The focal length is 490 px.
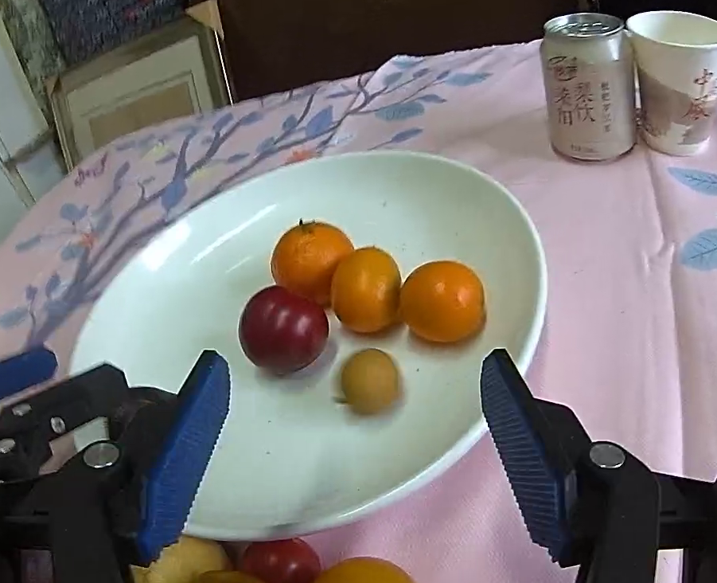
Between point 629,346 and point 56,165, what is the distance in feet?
5.404

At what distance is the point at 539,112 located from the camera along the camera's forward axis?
363 mm

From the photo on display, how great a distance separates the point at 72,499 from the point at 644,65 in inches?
13.35

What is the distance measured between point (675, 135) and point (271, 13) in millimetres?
1011

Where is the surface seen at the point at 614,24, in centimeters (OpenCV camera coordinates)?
(16.9, -16.8, 25.2)

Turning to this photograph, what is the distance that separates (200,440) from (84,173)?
2.049 feet

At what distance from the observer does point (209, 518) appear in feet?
0.551

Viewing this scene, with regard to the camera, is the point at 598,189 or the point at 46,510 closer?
the point at 46,510

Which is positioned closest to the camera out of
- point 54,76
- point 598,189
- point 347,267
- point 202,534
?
point 202,534

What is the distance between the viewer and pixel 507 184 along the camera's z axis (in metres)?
0.311

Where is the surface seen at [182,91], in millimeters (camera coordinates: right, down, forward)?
(-451, -498, 1117)

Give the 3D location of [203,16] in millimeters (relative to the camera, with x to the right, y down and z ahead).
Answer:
(-378, -652, 1004)

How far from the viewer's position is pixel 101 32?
1198 mm

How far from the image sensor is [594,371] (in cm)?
19.7

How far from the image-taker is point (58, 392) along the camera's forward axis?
15.0 cm

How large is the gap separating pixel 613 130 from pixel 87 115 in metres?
1.407

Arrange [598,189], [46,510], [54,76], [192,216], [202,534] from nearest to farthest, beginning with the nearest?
1. [46,510]
2. [202,534]
3. [598,189]
4. [192,216]
5. [54,76]

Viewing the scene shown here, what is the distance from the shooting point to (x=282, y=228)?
32.9 centimetres

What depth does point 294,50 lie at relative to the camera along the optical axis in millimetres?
1050

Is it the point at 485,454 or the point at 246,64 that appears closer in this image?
the point at 485,454

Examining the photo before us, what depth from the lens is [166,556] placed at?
148 mm

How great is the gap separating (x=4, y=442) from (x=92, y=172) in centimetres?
57.1

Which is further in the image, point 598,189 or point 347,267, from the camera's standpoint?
point 598,189
